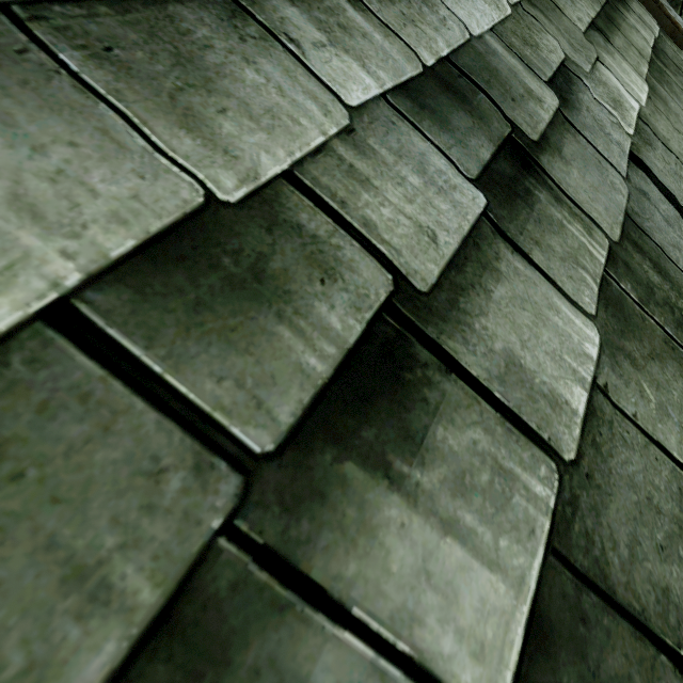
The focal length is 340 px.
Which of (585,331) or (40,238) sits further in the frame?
(585,331)

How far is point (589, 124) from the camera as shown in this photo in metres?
2.32

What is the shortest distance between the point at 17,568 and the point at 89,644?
0.54ft

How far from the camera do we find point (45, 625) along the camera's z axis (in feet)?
1.73

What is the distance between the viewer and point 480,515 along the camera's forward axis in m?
0.93

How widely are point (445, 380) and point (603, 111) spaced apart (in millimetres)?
2886

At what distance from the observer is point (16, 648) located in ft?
1.67

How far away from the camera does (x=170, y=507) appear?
643 mm

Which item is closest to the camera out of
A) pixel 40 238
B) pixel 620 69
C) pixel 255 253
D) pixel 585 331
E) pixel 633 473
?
pixel 40 238

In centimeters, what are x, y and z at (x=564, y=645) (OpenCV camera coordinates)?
(59, 80, 90)

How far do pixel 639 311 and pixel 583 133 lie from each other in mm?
1287

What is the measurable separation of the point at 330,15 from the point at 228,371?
160 centimetres

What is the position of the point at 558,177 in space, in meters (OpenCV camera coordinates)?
(1.17, -0.88, 1.84)

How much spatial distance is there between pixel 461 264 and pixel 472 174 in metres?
0.51

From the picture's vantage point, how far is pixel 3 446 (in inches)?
23.0

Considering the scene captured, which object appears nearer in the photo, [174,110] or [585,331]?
[174,110]

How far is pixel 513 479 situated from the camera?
1014 mm

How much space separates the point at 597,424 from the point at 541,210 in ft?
3.29

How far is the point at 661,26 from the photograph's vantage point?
492 centimetres

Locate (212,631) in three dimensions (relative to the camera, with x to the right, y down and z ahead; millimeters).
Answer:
(-232, 523, 617)

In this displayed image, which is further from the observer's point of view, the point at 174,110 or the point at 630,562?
the point at 630,562

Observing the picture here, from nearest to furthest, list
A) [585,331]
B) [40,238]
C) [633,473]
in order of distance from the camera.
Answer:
[40,238]
[633,473]
[585,331]

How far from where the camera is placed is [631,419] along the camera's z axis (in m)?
1.38
